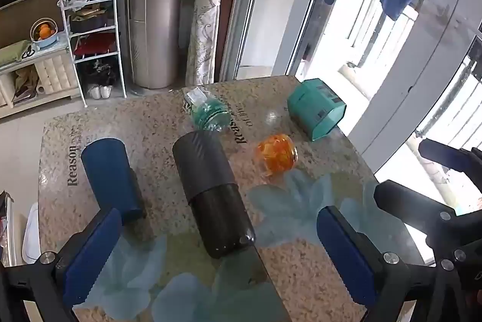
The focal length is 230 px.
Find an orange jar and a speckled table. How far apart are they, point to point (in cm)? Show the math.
Orange jar: pixel (277, 154), depth ≈ 36.1 cm
Speckled table: pixel (304, 287), depth ≈ 28.0 cm
Gap across the image ≈ 19.7 cm
Depth gap = 36.1 − 28.0 = 8.1 cm
Total distance = √(gap across the image² + depth gap²) = √(19.7² + 8.1²) = 21.3 cm
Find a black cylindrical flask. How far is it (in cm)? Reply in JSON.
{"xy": [212, 196], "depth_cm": 28.6}
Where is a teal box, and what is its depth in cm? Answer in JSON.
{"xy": [315, 108], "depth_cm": 41.8}
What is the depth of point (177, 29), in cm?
138.2
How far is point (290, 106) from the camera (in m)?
0.469
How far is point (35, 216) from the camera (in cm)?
60.0
